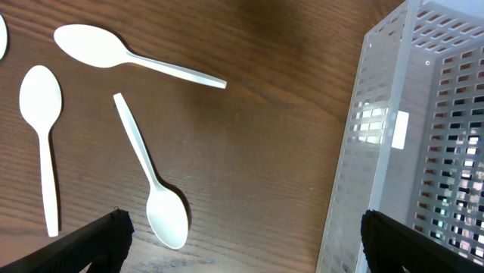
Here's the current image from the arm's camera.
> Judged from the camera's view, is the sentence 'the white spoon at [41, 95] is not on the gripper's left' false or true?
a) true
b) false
b
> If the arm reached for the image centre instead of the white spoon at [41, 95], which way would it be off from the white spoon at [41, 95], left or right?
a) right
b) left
a
